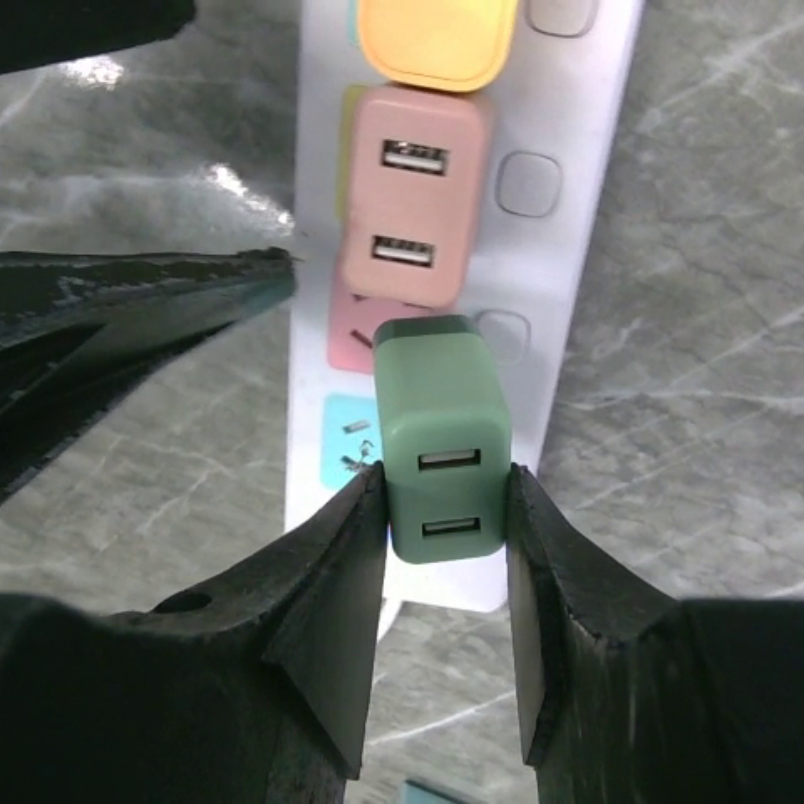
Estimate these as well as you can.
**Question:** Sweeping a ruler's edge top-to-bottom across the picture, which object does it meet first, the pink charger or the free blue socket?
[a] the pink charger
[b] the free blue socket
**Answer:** a

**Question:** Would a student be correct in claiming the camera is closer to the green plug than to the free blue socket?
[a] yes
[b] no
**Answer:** a

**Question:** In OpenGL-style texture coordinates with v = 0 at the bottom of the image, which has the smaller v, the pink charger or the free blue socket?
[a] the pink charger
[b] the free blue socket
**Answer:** b

